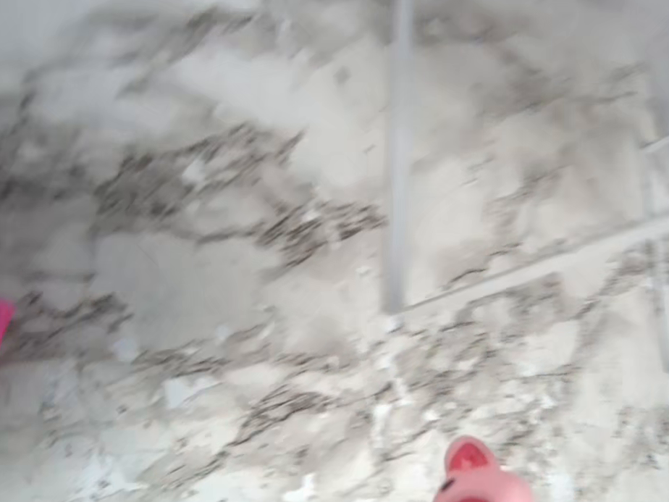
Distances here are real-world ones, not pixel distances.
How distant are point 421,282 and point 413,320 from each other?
0.83 inches

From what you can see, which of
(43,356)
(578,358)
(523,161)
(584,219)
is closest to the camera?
(43,356)

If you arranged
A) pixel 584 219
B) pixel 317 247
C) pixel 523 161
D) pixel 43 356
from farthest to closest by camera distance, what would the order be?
pixel 584 219, pixel 523 161, pixel 317 247, pixel 43 356

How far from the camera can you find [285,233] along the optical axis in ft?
0.739

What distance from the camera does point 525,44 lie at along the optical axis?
0.361 metres

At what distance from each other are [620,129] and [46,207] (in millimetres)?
428

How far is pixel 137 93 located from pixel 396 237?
12.2cm

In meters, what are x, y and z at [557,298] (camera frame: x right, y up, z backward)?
(0.152, -0.030, -0.306)

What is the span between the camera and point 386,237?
0.251 meters

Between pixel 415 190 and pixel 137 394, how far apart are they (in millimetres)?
161

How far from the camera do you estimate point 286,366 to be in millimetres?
209

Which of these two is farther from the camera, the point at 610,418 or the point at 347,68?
the point at 610,418

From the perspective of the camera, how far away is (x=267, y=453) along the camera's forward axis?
0.196 m

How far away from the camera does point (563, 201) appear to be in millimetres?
339

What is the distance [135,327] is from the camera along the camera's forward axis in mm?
189

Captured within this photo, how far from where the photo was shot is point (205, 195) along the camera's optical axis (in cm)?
21.4

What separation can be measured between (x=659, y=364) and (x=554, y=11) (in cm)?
29.3

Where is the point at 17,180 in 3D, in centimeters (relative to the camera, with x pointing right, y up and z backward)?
(-9.8, 2.0, -18.6)

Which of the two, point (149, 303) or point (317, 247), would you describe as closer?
point (149, 303)

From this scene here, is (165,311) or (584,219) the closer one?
(165,311)

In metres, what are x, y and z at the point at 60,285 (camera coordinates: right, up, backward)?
(-0.086, -0.012, -0.183)

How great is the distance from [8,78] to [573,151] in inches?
13.26

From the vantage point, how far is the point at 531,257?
0.304 m
